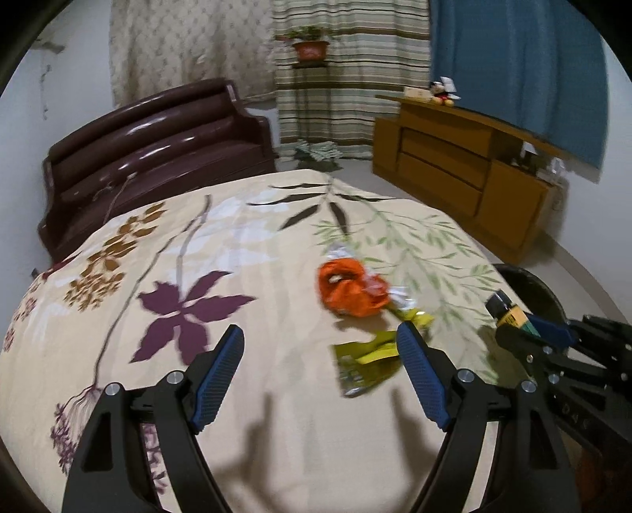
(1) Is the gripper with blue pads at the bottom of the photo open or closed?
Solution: It is open.
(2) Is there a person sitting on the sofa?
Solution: No, the sofa is unoccupied.
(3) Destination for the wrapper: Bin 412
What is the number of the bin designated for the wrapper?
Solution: Bin 412.
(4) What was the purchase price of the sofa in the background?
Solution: Cannot be determined from the photo.
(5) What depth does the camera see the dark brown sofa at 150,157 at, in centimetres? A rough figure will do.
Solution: 141
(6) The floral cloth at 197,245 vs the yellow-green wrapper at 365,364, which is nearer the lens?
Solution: yellow-green wrapper
